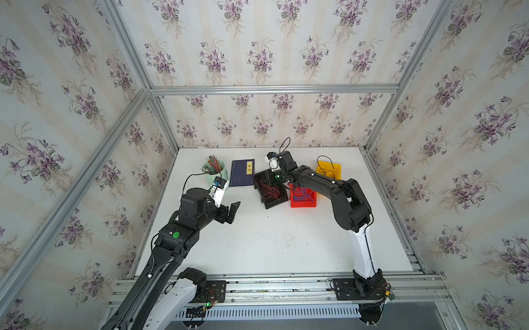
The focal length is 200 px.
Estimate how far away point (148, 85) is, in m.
0.93
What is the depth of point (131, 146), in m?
0.88
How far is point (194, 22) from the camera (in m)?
0.78
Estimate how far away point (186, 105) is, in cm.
106.0
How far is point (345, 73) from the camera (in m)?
0.95
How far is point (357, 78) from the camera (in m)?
0.96
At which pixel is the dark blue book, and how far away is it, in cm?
(242, 172), 109.5 cm
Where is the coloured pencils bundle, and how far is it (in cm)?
(212, 165), 97.7 cm
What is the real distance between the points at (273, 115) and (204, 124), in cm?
39.9
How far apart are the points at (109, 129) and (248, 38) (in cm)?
64.9
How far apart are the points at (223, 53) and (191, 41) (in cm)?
13.6
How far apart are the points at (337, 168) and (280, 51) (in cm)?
62.1
